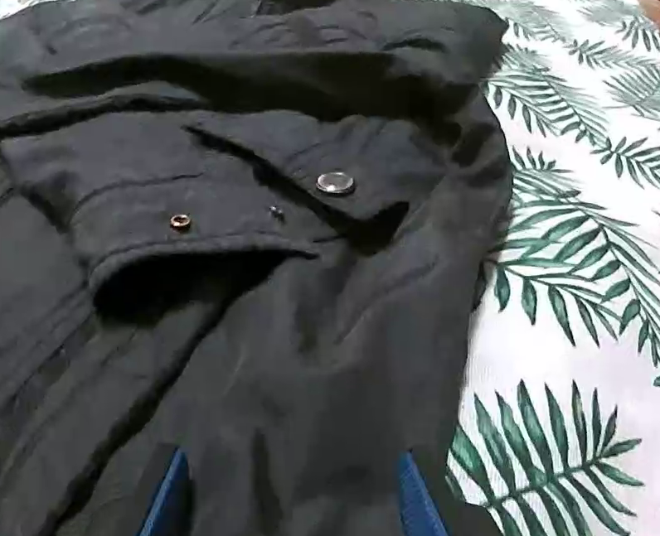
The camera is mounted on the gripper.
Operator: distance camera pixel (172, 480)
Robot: 3.9 in.
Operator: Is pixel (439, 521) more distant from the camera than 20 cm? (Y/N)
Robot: N.
